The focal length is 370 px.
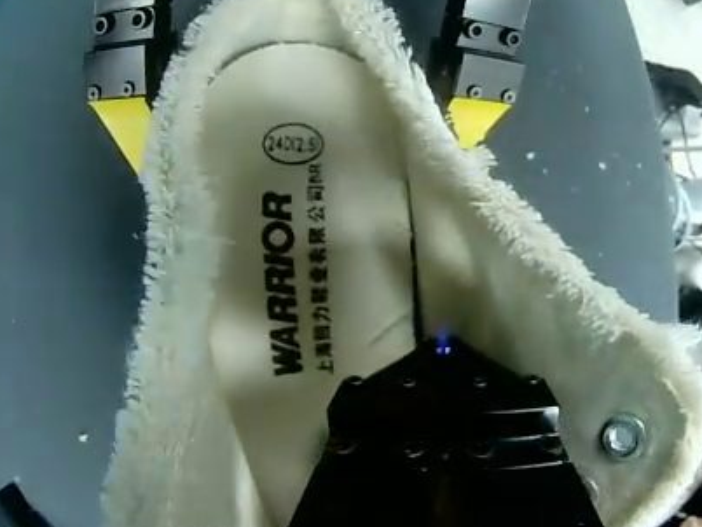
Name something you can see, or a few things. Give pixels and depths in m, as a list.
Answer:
- beige insole (311, 292): 0.102 m

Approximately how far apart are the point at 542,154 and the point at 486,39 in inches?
2.83

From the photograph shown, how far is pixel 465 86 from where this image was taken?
94 millimetres

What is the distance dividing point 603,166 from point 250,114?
16.2 cm

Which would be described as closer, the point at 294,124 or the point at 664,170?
the point at 294,124

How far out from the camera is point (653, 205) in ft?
0.515

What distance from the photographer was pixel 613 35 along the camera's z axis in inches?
5.78

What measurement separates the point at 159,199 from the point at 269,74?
0.154 ft

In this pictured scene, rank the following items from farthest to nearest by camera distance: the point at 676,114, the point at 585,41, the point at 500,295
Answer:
the point at 676,114, the point at 585,41, the point at 500,295

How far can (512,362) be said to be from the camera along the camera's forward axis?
0.299 ft

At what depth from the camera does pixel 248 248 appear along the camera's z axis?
9.7 centimetres

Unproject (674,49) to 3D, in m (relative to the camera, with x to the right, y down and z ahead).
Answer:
(1.572, -1.058, 1.070)

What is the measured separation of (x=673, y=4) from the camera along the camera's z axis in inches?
42.12

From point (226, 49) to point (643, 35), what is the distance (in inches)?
73.09

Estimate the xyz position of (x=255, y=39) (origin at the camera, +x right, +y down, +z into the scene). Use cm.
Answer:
(-3.1, -6.2, 9.1)

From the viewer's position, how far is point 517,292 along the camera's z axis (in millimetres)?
85

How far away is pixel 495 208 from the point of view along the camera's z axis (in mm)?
88

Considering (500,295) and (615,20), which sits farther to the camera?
(615,20)
